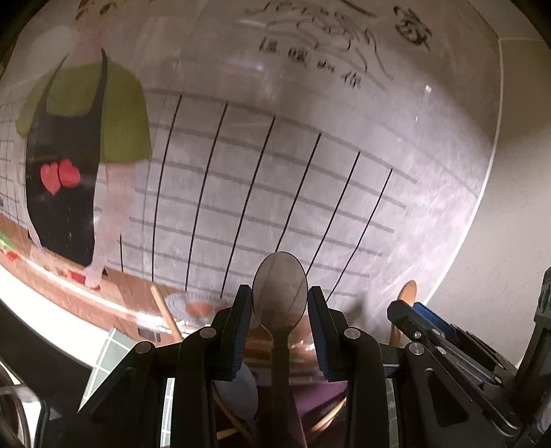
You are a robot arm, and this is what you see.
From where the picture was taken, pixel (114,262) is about 197 mm away.
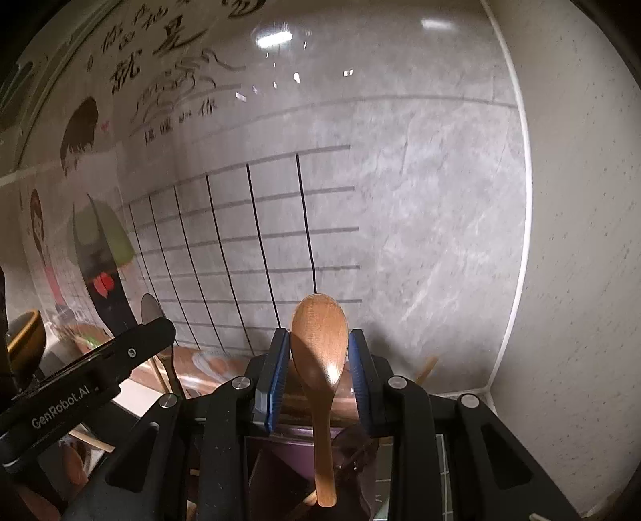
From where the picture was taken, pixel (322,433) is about 92 mm away.
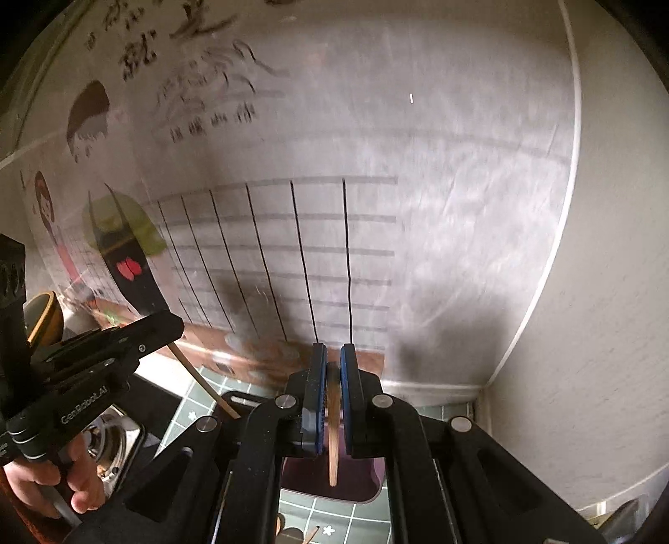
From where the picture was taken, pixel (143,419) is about 316 mm away.
